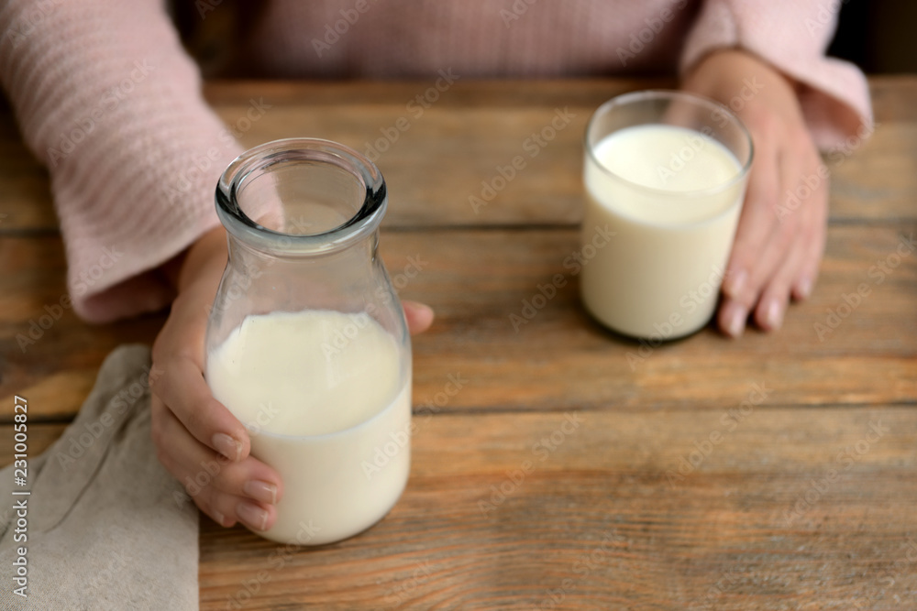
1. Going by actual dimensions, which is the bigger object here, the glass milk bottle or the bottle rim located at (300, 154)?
the glass milk bottle
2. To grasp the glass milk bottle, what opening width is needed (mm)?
75 millimetres
